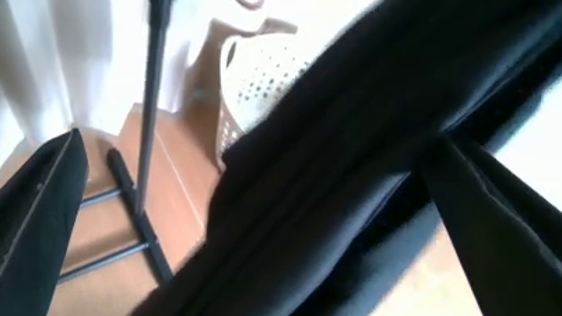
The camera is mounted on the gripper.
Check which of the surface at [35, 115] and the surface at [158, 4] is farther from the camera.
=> the surface at [35, 115]
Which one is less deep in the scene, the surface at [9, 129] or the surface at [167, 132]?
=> the surface at [9, 129]
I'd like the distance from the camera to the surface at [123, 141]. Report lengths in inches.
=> roughly 48.2 in
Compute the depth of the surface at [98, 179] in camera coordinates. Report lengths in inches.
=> roughly 45.7 in
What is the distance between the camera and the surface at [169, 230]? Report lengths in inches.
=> roughly 46.0 in
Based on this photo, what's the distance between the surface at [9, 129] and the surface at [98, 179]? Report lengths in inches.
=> roughly 9.9 in
